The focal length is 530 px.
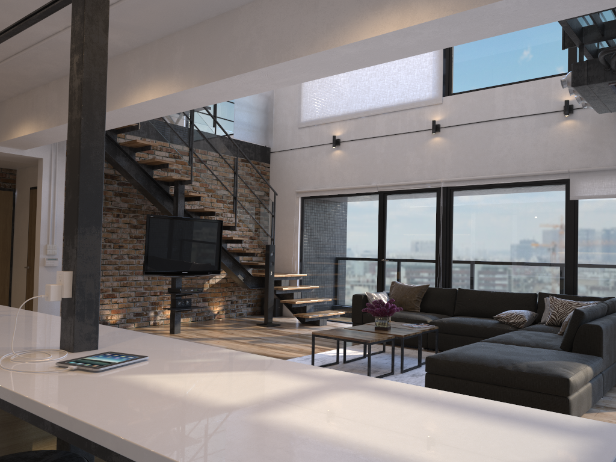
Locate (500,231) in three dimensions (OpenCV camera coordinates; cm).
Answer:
(250, -9, 693)

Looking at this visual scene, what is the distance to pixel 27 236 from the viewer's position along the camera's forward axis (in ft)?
24.7

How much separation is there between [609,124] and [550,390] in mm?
4011

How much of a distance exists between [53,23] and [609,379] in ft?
16.5

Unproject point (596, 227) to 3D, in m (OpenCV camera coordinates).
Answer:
(3.36, -0.13, 6.22)

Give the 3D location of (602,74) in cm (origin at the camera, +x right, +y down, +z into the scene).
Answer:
(229, -128, 415)

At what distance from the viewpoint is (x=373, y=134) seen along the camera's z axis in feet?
26.6

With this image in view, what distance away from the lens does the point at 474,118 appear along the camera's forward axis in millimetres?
7120

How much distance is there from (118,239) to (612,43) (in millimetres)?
6005

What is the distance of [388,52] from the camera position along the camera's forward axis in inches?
118

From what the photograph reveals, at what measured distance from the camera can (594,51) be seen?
454 centimetres

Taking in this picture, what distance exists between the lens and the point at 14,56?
439 centimetres

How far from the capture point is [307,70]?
3.31 m

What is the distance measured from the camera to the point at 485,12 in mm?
2475

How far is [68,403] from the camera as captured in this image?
1.30 metres

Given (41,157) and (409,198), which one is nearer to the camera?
(41,157)

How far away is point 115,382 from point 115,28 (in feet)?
10.2

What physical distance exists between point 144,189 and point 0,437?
526 cm

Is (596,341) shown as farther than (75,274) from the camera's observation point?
Yes

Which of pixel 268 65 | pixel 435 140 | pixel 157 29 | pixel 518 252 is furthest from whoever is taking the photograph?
pixel 435 140

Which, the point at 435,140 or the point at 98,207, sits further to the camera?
the point at 435,140

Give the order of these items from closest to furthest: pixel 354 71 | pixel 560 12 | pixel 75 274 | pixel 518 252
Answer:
pixel 75 274, pixel 560 12, pixel 518 252, pixel 354 71

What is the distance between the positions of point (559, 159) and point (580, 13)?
435 cm
